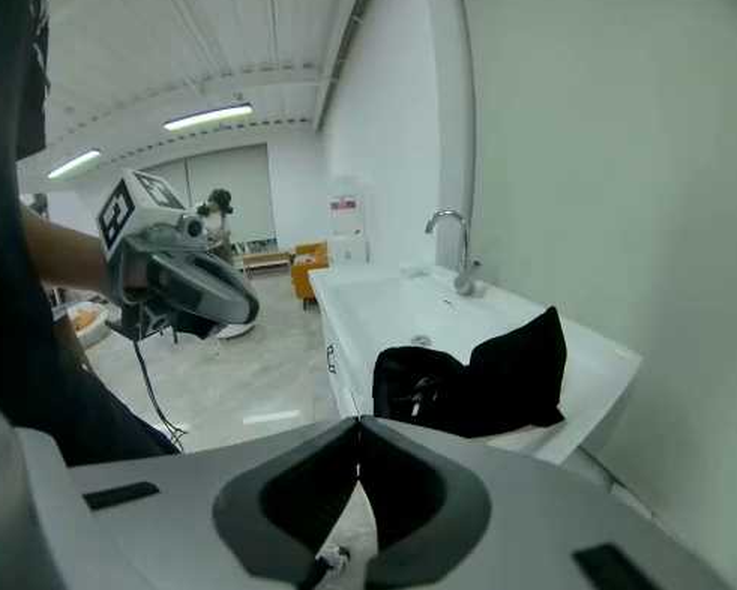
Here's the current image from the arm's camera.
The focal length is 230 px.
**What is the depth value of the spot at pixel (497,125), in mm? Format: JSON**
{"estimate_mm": 644}

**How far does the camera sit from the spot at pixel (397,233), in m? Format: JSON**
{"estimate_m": 1.259}

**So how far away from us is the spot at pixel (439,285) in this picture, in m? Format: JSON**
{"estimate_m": 0.801}

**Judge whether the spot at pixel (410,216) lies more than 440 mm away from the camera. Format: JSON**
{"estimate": true}

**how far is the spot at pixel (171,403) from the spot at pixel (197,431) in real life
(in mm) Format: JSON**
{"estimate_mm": 376}

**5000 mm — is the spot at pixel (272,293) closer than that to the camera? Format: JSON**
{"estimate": true}

